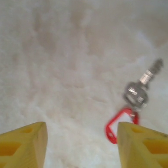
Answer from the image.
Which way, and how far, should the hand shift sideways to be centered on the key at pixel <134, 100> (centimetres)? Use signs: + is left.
-5.1

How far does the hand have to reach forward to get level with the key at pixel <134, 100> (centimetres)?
6.5

